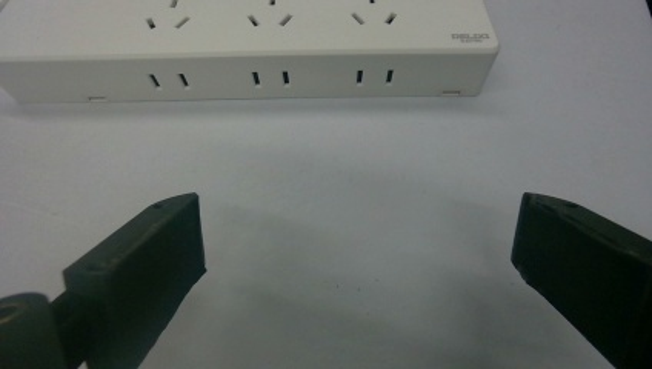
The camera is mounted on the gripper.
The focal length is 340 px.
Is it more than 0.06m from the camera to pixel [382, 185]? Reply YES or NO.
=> YES.
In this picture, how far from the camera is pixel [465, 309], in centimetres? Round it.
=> 11cm.
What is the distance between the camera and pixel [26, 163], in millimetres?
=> 138mm.
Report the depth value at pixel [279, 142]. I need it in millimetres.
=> 141mm.
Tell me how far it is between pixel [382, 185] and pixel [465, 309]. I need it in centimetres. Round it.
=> 5cm.
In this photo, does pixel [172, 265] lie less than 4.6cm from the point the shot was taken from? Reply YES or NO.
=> NO.
